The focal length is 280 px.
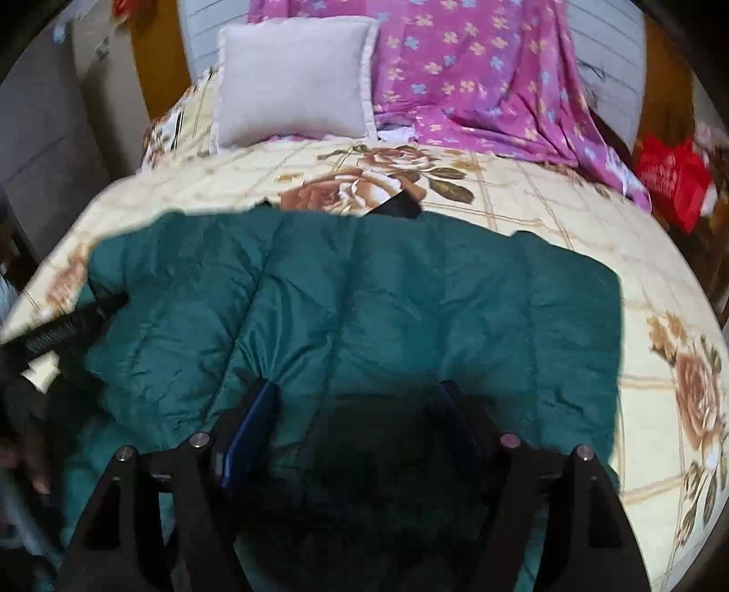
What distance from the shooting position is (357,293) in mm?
151

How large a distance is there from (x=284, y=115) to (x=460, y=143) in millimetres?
421

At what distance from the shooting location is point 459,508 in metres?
0.079

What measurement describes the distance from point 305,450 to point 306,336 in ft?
0.180

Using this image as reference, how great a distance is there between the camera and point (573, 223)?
270 mm

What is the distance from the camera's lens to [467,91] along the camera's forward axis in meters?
0.536

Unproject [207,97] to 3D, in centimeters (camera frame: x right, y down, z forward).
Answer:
(-43.9, -64.9, 57.2)

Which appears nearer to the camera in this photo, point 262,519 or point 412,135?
point 262,519

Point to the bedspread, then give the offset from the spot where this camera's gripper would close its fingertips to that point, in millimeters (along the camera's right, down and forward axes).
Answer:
[570,205], offset (327, -195, 172)

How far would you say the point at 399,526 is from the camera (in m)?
0.077

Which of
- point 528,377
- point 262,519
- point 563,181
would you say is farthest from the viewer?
point 563,181

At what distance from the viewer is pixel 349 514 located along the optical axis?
0.269ft

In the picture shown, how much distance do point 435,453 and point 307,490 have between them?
5.2 cm

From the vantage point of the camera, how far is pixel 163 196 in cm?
39.5

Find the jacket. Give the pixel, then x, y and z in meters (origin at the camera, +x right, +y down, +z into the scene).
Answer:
(387, 296), at (0.019, -0.008, 0.148)

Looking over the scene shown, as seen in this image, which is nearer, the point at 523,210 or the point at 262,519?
the point at 262,519

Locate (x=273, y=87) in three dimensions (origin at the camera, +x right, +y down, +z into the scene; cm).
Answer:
(-17.8, -50.7, 46.1)

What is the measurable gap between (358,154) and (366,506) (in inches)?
18.41

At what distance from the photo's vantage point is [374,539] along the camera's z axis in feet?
0.241
